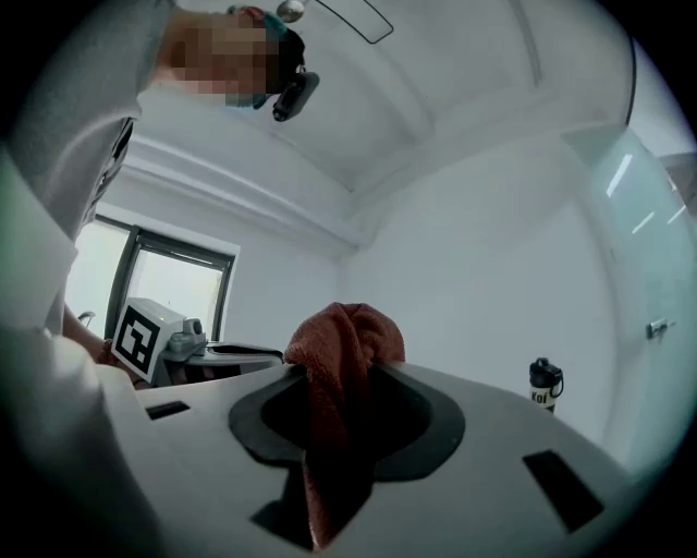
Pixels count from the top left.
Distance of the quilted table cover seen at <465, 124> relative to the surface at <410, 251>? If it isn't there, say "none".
none
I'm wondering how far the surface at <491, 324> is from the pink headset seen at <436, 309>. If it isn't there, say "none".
none
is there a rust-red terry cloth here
Yes.
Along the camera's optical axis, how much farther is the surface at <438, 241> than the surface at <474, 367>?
33.9 centimeters.
